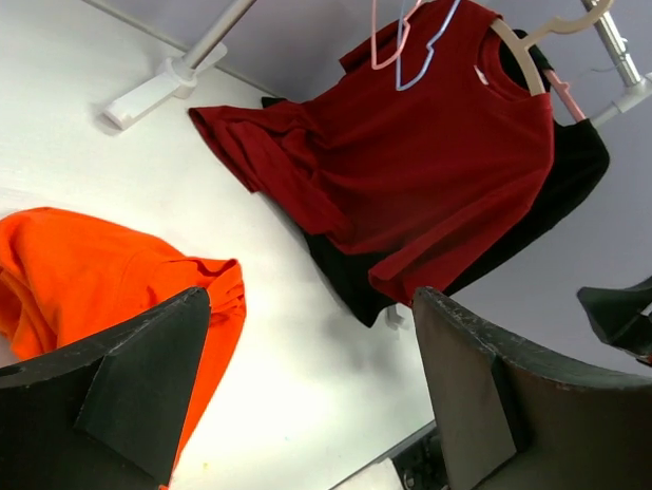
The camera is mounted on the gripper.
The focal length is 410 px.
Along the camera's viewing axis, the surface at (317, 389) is 520 mm out.
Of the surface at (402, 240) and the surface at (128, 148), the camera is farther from the surface at (402, 240).
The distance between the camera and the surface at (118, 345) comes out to 90 mm.
